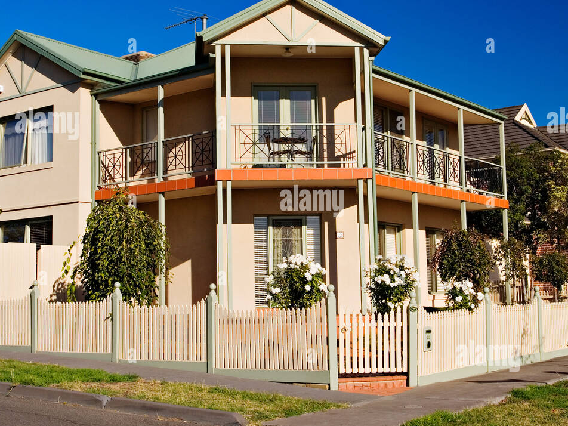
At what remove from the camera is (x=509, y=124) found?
31485 mm

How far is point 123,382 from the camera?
36.4 ft

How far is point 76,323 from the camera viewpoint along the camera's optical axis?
559 inches

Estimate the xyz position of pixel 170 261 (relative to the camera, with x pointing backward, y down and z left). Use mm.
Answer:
(-18477, 1220, 2862)

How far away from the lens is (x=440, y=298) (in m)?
20.5

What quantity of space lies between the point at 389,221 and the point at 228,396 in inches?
396

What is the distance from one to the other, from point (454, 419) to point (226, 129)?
926 centimetres

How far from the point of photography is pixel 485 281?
1599 cm

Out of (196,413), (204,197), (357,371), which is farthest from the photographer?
(204,197)

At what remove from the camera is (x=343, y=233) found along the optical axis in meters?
17.3

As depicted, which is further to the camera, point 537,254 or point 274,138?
point 537,254

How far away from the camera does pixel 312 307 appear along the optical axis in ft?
38.7

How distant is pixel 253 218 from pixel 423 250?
19.1 ft

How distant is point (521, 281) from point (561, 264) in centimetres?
139

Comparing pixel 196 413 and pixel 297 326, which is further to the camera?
pixel 297 326

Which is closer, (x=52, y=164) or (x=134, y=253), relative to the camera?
(x=134, y=253)

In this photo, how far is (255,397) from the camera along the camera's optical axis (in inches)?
401

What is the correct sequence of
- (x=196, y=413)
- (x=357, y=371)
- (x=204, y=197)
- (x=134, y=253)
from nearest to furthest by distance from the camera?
(x=196, y=413) → (x=357, y=371) → (x=134, y=253) → (x=204, y=197)

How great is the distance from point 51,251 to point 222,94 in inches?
223

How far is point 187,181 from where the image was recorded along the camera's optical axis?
17.2 metres

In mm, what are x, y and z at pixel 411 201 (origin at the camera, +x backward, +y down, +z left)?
(-20186, -309, -3567)

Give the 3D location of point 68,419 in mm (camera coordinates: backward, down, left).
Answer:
(-8953, 2539, 2646)

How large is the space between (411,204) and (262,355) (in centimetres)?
960
